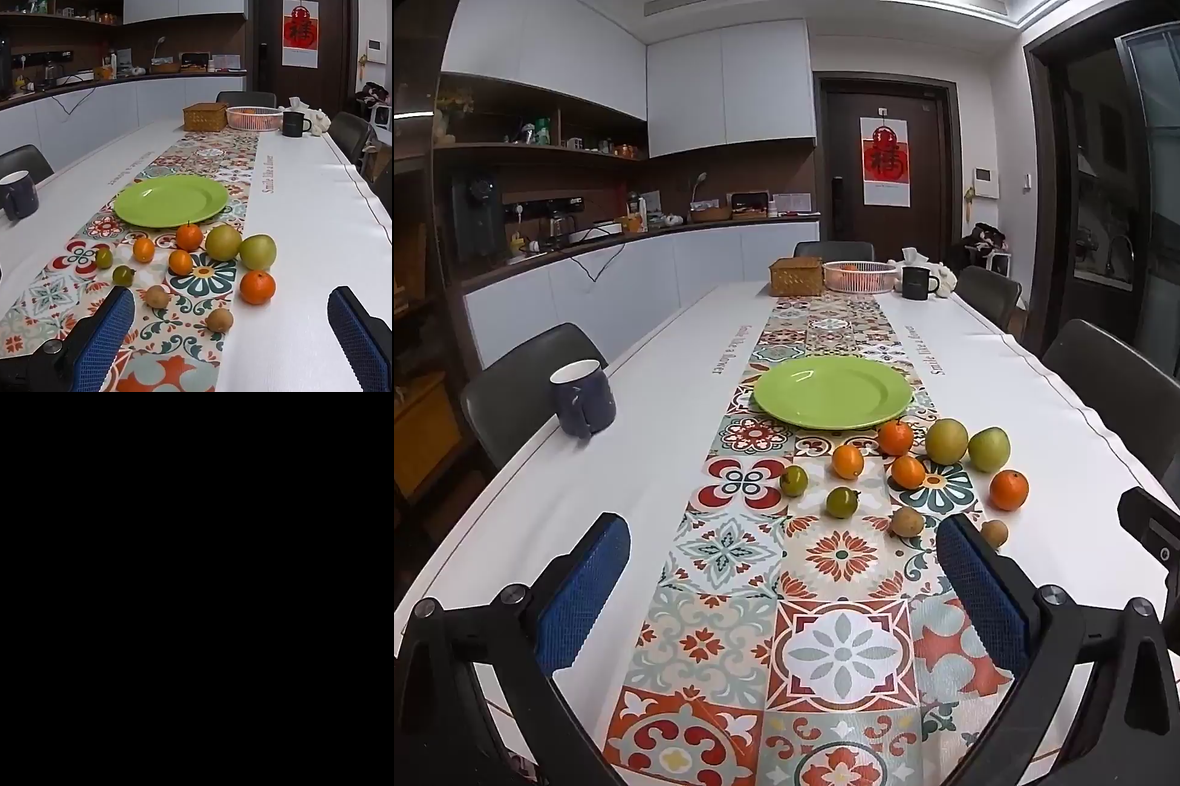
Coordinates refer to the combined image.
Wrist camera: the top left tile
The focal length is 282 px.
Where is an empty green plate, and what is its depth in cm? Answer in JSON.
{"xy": [171, 200], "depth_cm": 55.4}
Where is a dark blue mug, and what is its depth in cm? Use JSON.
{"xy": [19, 194], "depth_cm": 46.9}
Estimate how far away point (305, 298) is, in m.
0.329
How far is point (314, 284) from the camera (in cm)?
35.1
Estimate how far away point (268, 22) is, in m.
2.156
